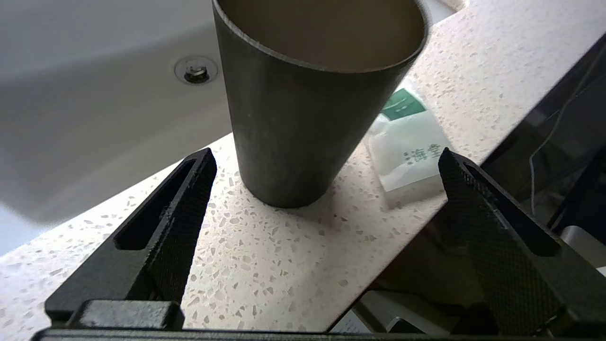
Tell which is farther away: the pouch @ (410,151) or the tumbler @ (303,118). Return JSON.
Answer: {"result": "pouch"}
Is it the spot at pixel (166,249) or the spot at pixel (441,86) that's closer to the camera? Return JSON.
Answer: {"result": "spot at pixel (166,249)"}
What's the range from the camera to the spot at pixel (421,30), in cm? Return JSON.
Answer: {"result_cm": 10.8}
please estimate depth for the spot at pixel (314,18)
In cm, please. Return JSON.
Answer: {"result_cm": 14.2}
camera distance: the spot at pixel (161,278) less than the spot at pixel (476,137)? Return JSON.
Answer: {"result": true}
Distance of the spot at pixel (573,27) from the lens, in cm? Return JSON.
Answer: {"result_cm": 35.0}
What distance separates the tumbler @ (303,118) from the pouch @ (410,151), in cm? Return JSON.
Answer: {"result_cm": 11.6}
